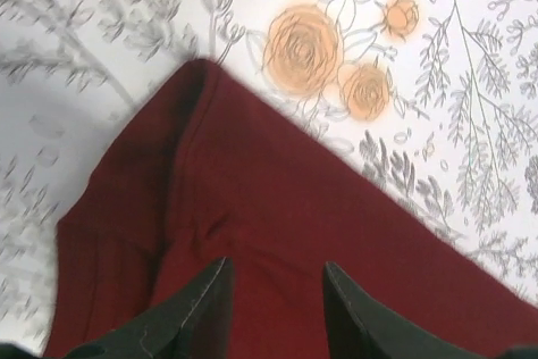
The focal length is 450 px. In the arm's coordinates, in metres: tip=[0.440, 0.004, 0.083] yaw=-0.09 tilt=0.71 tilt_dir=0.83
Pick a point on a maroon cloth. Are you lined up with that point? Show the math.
Maroon cloth: at (210, 176)
Going straight down, the gripper lands at: (212, 214)
Gap right in the picture ≈ -0.001 m
Gap up in the picture ≈ 0.018 m
Picture right, in the arm's axes = (cos(yaw), sin(yaw)) = (cos(-0.09), sin(-0.09)) = (0.996, -0.090)
Picture up, in the arm's axes = (-sin(yaw), cos(yaw)) = (0.090, 0.996)
Move = gap right · picture right + gap up · picture up = -0.001 · (0.996, -0.090) + 0.018 · (0.090, 0.996) = (0.001, 0.018) m
Target = tip + move = (0.440, 0.004) + (0.001, 0.018) = (0.441, 0.022) m
Length of the move = √(0.001² + 0.018²) = 0.018 m
Lined up (within 0.02 m)? 0.018 < 0.02, so yes
